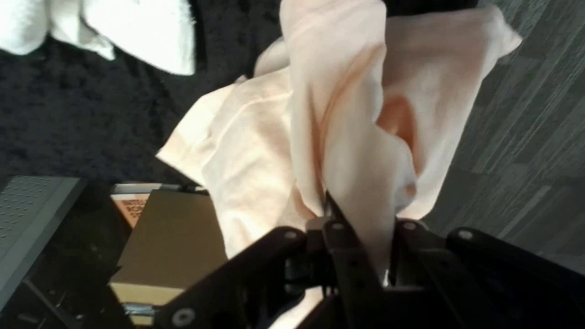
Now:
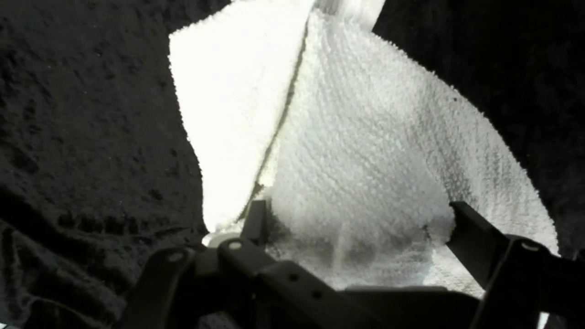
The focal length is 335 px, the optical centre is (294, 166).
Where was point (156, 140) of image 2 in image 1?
out of view
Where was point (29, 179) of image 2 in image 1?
out of view
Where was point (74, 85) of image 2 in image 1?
out of view
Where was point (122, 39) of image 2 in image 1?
out of view
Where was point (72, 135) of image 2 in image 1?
out of view
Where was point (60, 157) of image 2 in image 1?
out of view
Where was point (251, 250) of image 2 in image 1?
on the gripper
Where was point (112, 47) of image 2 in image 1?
out of view
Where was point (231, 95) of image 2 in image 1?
out of view
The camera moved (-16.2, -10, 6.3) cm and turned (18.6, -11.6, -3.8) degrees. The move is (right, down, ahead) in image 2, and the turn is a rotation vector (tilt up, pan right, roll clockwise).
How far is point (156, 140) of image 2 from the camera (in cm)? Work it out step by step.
Same point in image 1: out of view, so can't triangulate
Depth ~ 23.7 cm
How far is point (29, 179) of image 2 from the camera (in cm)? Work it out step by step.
Same point in image 1: out of view, so can't triangulate
Depth ~ 28.5 cm
